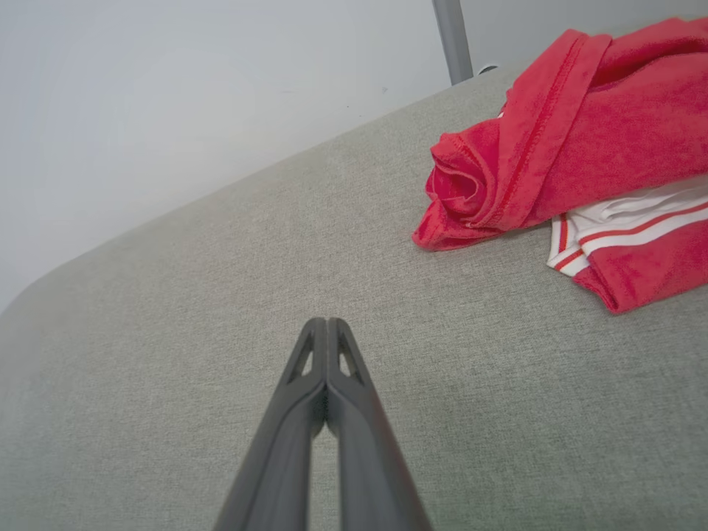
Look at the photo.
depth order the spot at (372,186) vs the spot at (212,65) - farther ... The spot at (212,65).
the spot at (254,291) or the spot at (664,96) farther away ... The spot at (254,291).
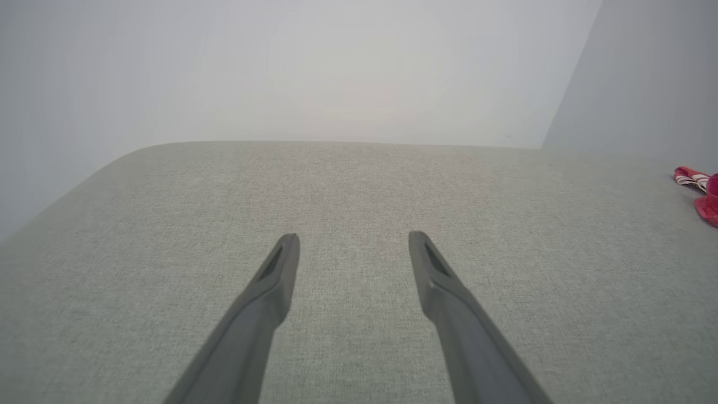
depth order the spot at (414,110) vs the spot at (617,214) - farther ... The spot at (414,110).
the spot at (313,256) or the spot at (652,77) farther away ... The spot at (652,77).
